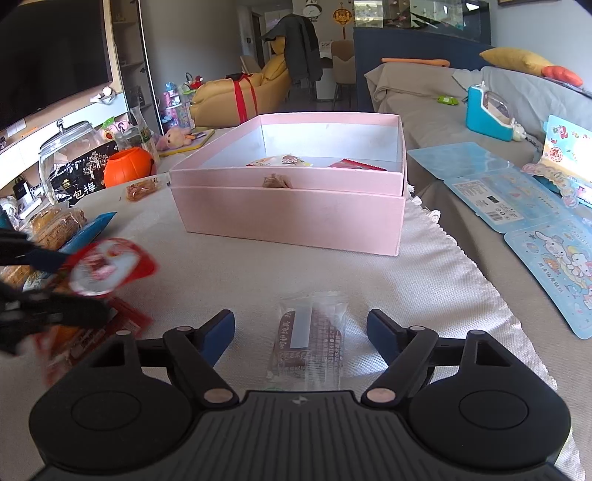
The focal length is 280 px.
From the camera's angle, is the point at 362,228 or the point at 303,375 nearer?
the point at 303,375

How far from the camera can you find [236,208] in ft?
0.72

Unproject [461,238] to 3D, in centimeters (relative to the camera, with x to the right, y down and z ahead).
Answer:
(26.2, -1.8, 39.5)

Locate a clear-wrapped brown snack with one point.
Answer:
[309,344]

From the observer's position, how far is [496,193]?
16.54 inches

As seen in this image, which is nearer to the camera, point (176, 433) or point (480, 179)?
point (176, 433)

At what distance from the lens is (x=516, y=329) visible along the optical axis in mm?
127

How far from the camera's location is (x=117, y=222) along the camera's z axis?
0.30 metres

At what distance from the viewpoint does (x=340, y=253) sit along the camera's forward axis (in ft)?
0.69

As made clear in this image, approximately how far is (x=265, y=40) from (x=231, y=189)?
1.91 meters

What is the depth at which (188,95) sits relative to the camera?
9.745 feet

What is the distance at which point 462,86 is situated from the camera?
117.2cm

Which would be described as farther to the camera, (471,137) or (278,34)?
(278,34)

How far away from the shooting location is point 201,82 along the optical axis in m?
3.12

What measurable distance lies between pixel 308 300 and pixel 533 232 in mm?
392

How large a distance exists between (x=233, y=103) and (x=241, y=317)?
1.76 metres

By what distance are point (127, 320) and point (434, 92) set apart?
5.452ft

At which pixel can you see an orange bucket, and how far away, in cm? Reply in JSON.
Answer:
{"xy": [128, 166], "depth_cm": 56.5}

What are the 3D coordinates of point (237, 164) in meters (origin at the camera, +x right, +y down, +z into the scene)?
(-0.078, -0.107, 0.326)
